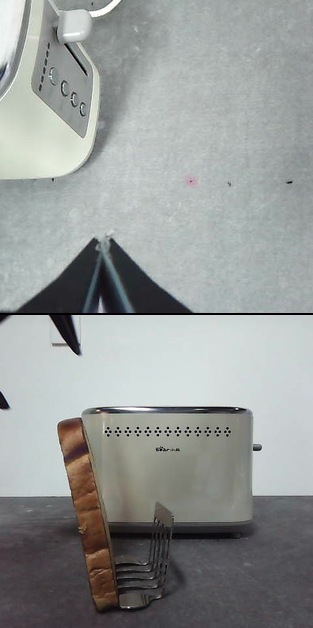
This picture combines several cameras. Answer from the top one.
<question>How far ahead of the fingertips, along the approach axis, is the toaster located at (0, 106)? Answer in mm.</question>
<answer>About 138 mm.</answer>
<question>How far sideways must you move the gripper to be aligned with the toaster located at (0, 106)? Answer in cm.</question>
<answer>Left: 7.6 cm.</answer>
